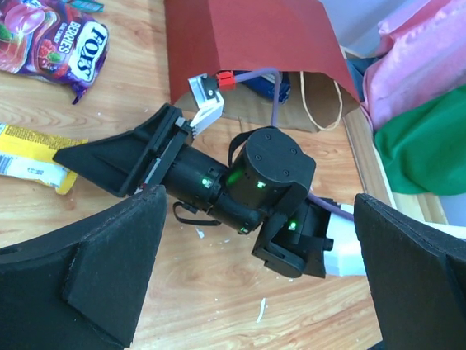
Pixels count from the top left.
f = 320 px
If an object sitting exactly at the photo's centre swapped places with the yellow wrapper, which way would the yellow wrapper move, right or left?
Options: left | right
right
To slide the yellow wrapper to the horizontal centre of the photo, which way should it move, right or left?
Options: right | left
right
